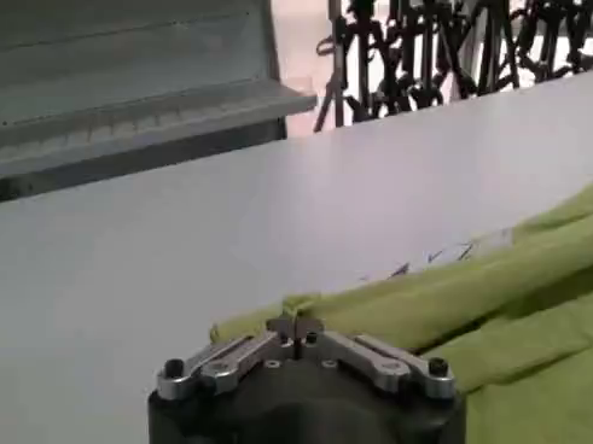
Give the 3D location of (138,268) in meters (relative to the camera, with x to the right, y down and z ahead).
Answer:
(-0.135, 0.039, 0.329)

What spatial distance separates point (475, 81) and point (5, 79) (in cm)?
161.0

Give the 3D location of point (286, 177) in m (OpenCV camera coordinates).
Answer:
(-0.012, -0.052, 0.470)

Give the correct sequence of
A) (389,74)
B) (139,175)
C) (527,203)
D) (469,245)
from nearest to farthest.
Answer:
(469,245) < (527,203) < (139,175) < (389,74)

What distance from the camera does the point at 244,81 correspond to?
1327mm

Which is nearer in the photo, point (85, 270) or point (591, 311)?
point (591, 311)

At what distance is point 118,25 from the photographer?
1.136 meters

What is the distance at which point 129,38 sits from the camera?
3.804ft

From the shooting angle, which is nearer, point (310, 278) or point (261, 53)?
point (310, 278)

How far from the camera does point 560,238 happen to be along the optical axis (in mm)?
280

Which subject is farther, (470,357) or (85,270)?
(85,270)

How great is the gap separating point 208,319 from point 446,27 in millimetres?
1424

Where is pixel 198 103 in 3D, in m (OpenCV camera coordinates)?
(-0.285, -0.343, 1.138)

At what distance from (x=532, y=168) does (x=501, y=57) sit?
1.321 meters

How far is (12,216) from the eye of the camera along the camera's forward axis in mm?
441

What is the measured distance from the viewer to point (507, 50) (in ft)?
4.869

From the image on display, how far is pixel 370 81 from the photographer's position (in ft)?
4.390

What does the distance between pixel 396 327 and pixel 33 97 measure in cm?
128.8

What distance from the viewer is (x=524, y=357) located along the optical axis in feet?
0.719

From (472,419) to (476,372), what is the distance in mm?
26

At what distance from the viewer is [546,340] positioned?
0.230m

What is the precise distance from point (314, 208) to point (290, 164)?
0.124 m

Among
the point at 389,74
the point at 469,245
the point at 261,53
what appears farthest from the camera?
the point at 261,53
